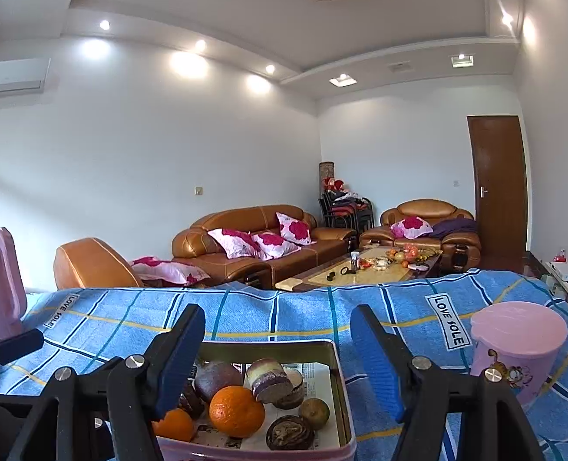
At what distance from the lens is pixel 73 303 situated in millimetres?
363

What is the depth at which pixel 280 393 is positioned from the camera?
0.636ft

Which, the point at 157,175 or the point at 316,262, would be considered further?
the point at 316,262

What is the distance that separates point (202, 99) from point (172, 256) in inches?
72.22

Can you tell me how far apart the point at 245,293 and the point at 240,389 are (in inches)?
7.91

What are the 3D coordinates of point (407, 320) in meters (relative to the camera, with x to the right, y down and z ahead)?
(0.155, 0.111, 0.296)

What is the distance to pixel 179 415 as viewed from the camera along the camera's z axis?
168 millimetres

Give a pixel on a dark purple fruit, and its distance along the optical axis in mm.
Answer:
(216,380), 210 mm

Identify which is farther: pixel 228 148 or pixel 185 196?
pixel 228 148

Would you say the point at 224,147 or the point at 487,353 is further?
the point at 224,147

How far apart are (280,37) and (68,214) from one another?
9.897 feet

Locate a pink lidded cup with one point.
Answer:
(513, 350)

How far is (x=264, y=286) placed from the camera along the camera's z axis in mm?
2124

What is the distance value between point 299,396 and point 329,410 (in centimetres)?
3.3

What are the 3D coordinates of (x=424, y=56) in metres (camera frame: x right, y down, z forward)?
(1.923, -2.370, 2.672)

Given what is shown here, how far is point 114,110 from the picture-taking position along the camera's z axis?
6.469 feet

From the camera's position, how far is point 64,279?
3.640 feet

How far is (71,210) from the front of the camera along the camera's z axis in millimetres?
1731

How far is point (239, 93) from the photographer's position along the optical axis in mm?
3186
